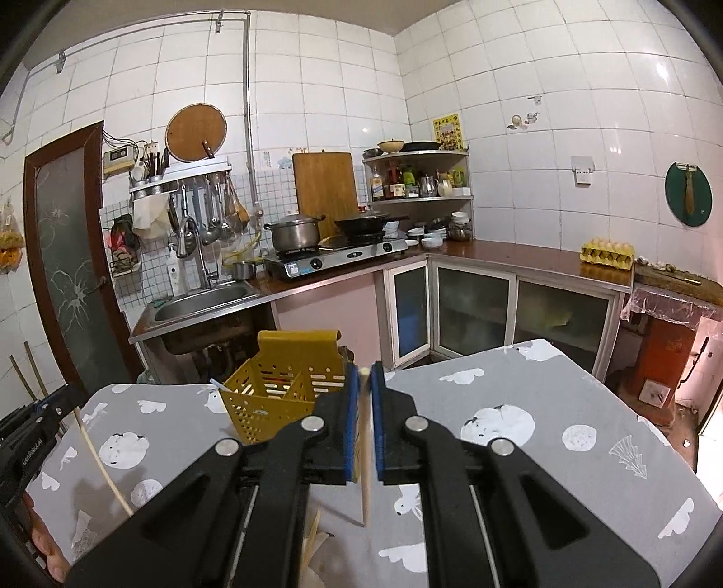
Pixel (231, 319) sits 107.9 centimetres from the camera.
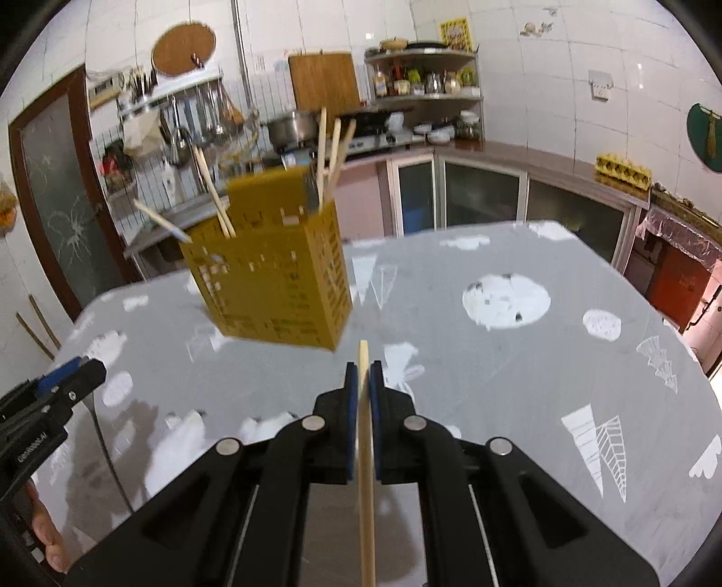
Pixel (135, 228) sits 112.9 centimetres from the camera.
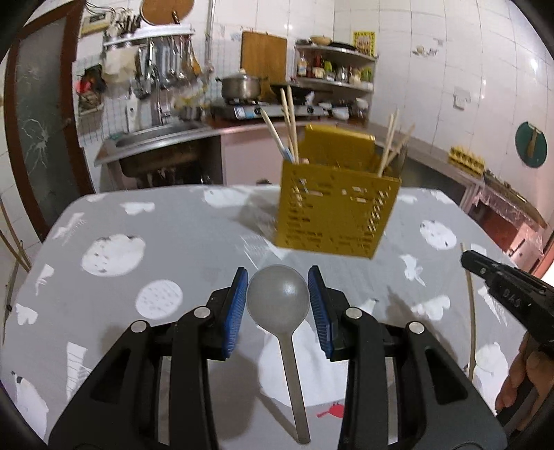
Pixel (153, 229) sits 31.4 centimetres from the camera.
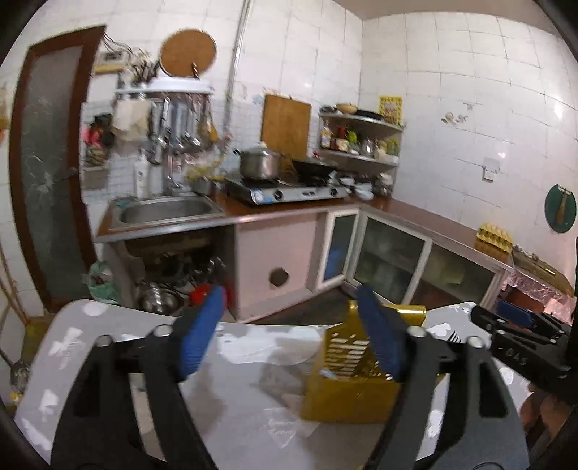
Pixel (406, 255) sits 127.8 centimetres from the camera.
